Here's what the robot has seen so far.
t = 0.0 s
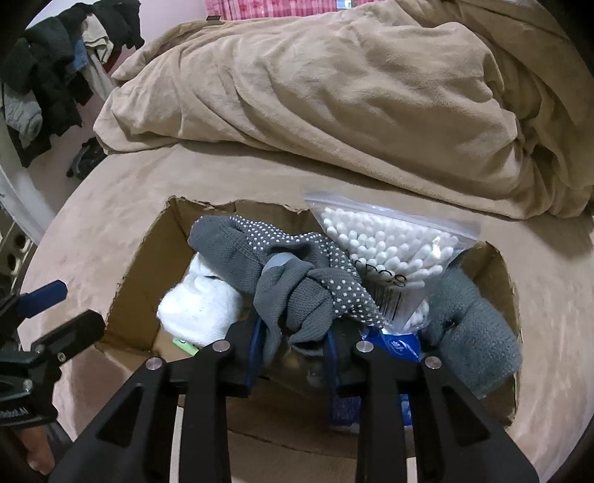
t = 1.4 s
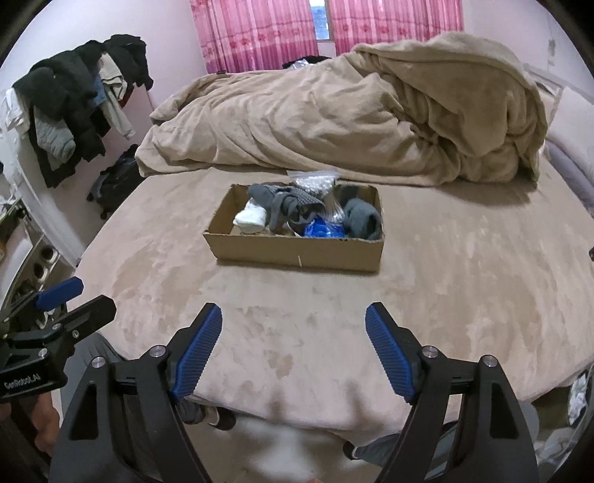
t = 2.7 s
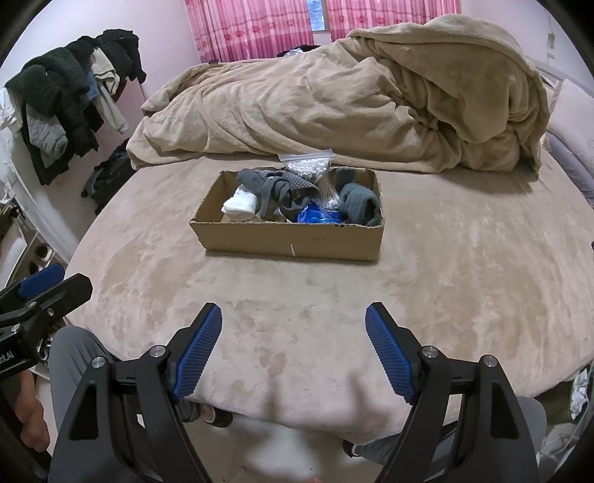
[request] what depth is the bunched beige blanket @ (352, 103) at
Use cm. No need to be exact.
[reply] 35 cm.
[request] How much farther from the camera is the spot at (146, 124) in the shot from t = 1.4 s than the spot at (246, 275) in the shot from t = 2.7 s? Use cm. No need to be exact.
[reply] 113 cm.
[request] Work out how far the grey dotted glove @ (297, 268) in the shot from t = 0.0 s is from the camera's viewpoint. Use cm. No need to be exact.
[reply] 10 cm.
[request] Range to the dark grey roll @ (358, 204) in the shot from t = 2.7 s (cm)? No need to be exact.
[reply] 26 cm.
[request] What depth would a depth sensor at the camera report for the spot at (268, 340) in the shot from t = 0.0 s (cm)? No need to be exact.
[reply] 9 cm.
